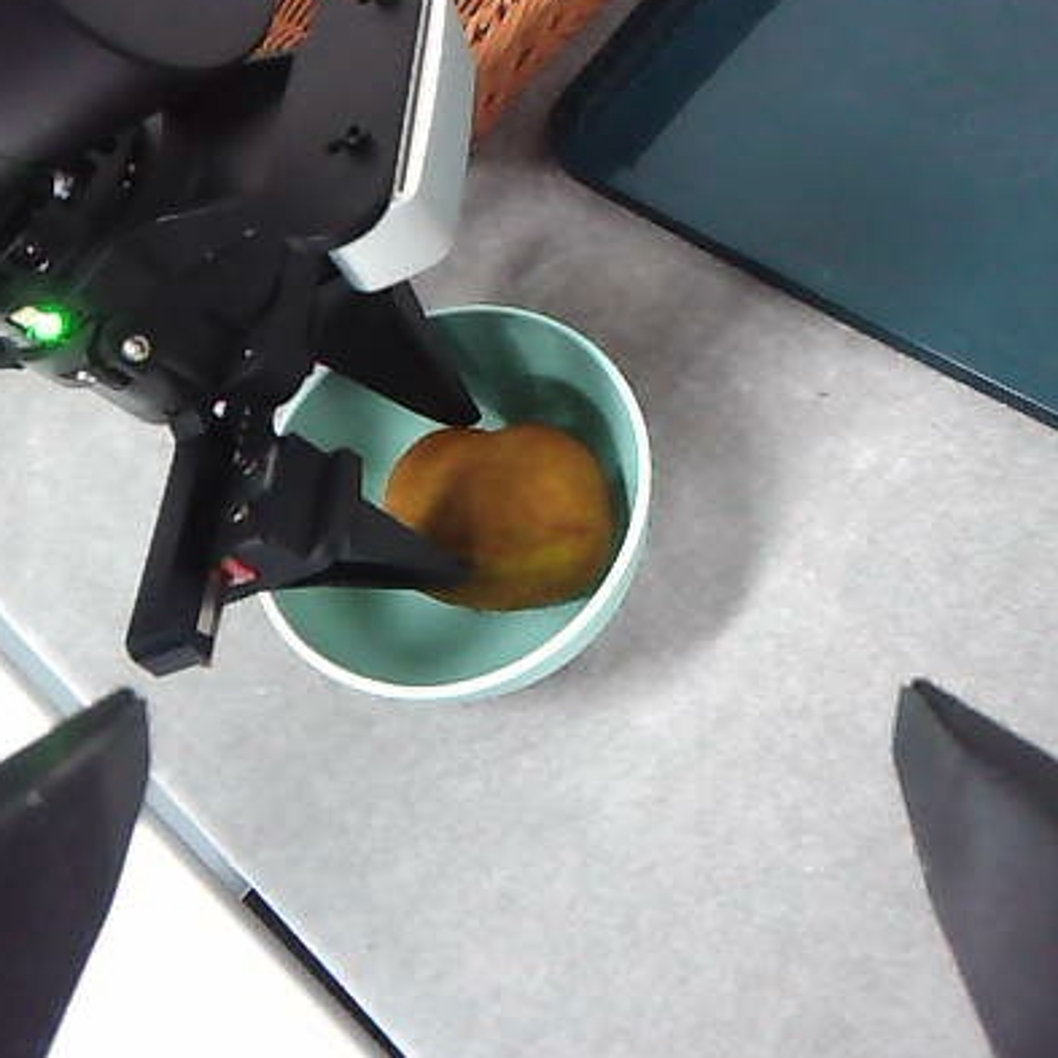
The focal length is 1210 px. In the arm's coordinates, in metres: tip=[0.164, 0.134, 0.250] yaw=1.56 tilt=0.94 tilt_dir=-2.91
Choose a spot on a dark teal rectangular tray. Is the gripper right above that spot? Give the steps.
Dark teal rectangular tray: at (986, 144)
Going straight down, the gripper lands at: (787, 979)
Error right in the image ≈ 0.091 m
Error up in the image ≈ 0.248 m
Image right, in the arm's axes = (cos(yaw), sin(yaw)) = (cos(1.56), sin(1.56)) = (0.011, 1.000)
Image up, in the arm's axes = (-sin(yaw), cos(yaw)) = (-1.000, 0.011)
Move = error right · image right + error up · image up = 0.091 · (0.011, 1.000) + 0.248 · (-1.000, 0.011) = (-0.247, 0.094) m
Target = tip + move = (0.164, 0.134) + (-0.247, 0.094) = (-0.083, 0.228) m
Distance to move = √((-0.247)² + 0.094²) = 0.264 m
Lined up (within 0.02 m)? 0.264 ≥ 0.02, so no
